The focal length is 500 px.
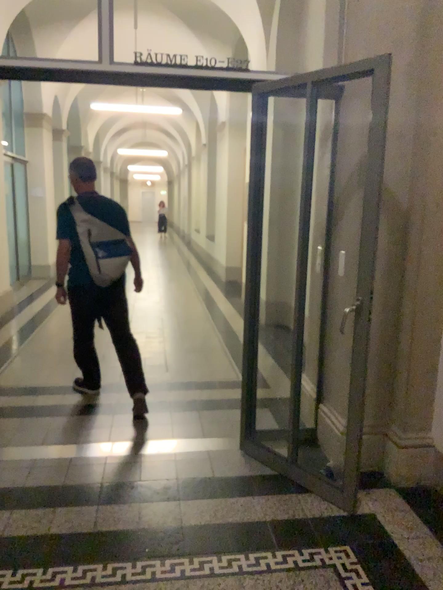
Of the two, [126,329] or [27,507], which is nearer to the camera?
[27,507]

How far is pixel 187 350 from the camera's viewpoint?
4.88 m

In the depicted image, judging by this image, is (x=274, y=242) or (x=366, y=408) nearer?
(x=366, y=408)

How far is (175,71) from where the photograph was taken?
274 cm

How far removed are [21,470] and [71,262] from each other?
4.45ft

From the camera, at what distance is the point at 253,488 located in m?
2.61

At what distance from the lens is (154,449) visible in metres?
2.99

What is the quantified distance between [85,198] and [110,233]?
29 cm

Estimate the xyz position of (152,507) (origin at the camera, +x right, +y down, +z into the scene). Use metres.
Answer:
(-0.33, 1.07, 2.42)

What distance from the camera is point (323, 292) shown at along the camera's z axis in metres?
3.04

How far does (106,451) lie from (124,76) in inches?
84.6

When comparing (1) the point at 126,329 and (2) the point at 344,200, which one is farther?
(1) the point at 126,329

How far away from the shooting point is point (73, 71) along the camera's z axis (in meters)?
2.64

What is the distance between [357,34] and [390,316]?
1543mm

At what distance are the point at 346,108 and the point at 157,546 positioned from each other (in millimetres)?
2363

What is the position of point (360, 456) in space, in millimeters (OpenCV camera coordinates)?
(789, 951, 2811)

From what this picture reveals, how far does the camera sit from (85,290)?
11.3 feet

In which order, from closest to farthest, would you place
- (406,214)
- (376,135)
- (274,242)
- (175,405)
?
(376,135)
(406,214)
(175,405)
(274,242)

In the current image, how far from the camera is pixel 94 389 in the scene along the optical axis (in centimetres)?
380

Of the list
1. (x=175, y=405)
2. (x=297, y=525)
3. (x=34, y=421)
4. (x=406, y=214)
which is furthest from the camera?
(x=175, y=405)

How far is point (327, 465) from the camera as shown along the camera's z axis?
8.88 ft

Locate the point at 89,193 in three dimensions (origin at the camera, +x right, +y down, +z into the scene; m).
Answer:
(-0.91, -0.66, 3.47)

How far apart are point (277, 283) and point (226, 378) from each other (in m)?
0.96
